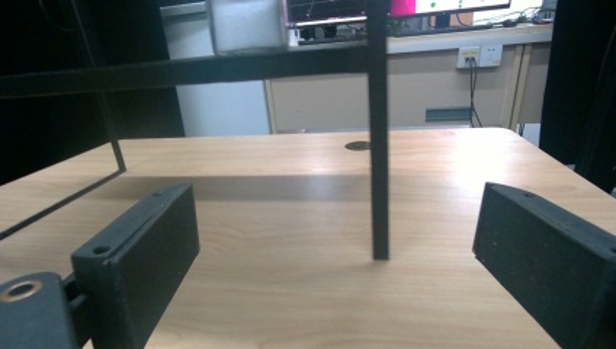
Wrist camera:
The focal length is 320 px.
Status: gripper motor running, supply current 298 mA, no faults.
[request] Quick one: depth of the spot seen at <247, 25>?
[reply] 0.212 metres
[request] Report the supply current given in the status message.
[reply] 298 mA
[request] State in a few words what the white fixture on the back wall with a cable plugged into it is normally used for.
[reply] Supplying electrical power
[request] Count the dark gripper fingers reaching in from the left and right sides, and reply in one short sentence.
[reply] There are two dark gripper fingers.
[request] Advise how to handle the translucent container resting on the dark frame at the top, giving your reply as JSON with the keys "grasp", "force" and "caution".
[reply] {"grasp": "hold it by opposite sides", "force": "gentle", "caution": "lift it straight up so it does not knock the frame"}
